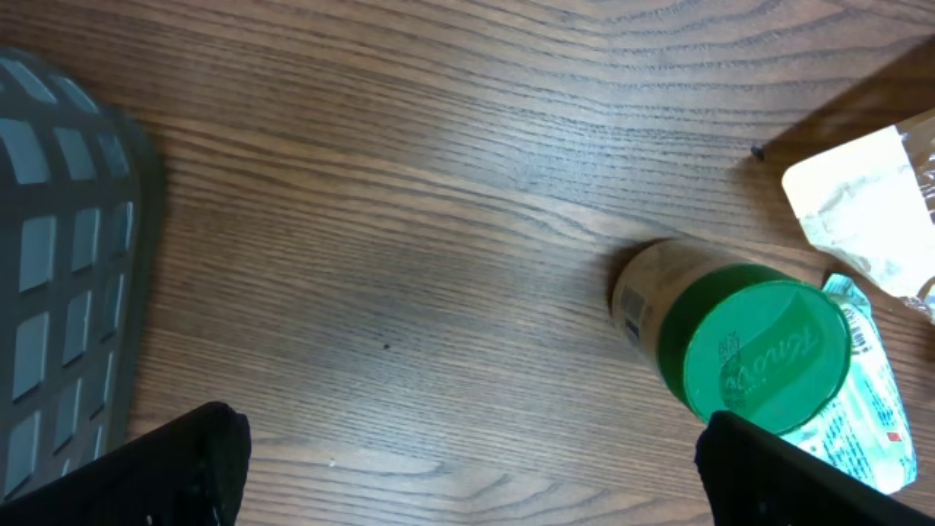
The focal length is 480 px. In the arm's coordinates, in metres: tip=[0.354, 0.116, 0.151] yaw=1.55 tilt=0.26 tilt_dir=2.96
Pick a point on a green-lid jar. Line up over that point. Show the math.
Green-lid jar: at (754, 360)
Where the gripper would land: (454, 267)
Error right in the picture ≈ 0.112 m
Error up in the picture ≈ -0.017 m
Picture right, in the arm's axes = (cos(yaw), sin(yaw)) = (cos(1.55), sin(1.55)) = (0.021, 1.000)
Picture up, in the arm's axes = (-sin(yaw), cos(yaw)) = (-1.000, 0.021)
Move = error right · picture right + error up · picture up = 0.112 · (0.021, 1.000) + (-0.017) · (-1.000, 0.021) = (0.019, 0.112) m
New position = tip + move = (0.354, 0.116) + (0.019, 0.112) = (0.373, 0.228) m
Distance to move = √(0.019² + 0.112²) = 0.114 m
Lined up before moving (within 0.02 m)? 0.114 ≥ 0.02, so no
